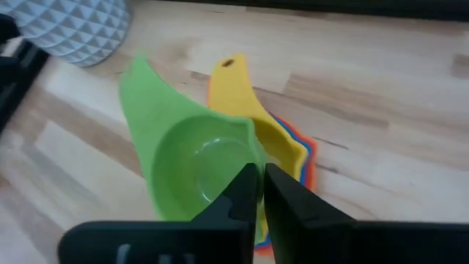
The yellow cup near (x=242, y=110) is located 6.2 centimeters from the end effector's fingertips.
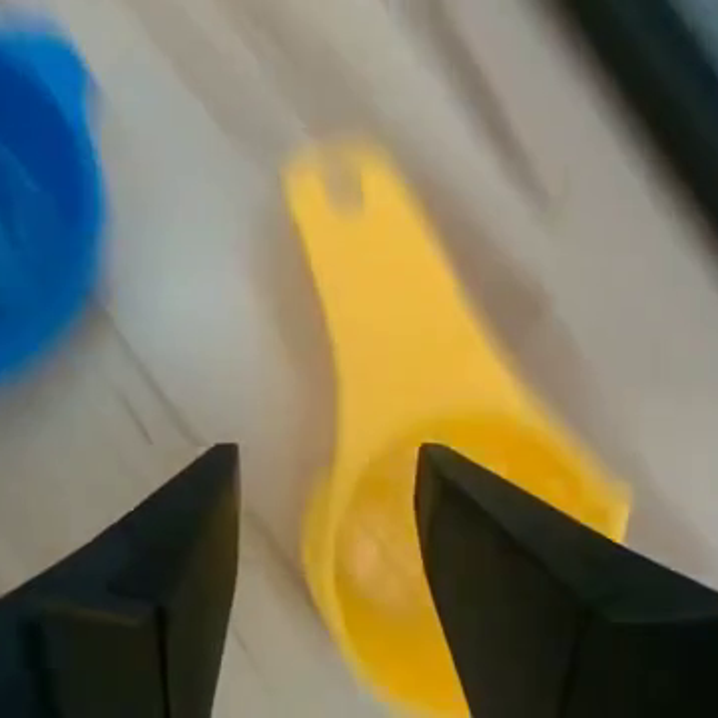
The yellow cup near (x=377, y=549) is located 6.4 centimeters from the end effector's fingertips.
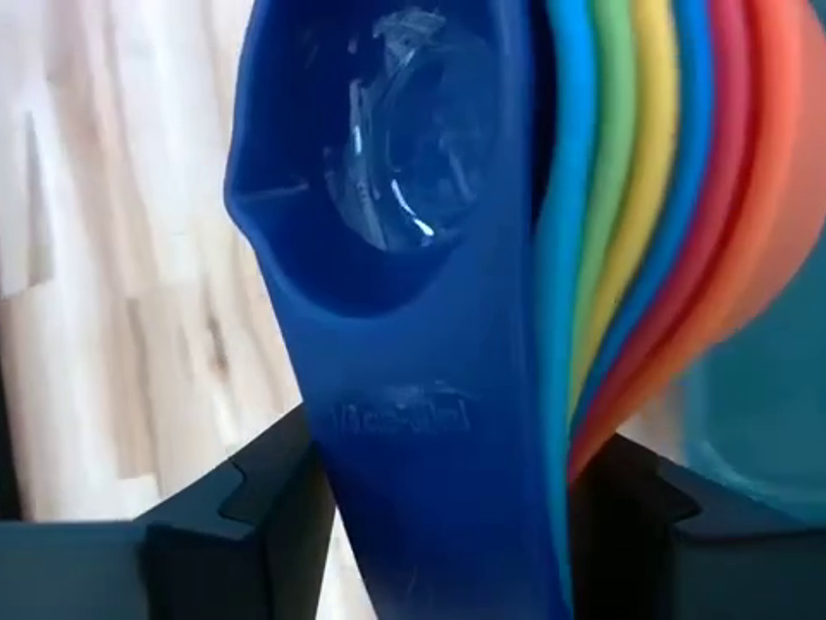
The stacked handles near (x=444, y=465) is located 3.8 centimeters from the end effector's fingertips.
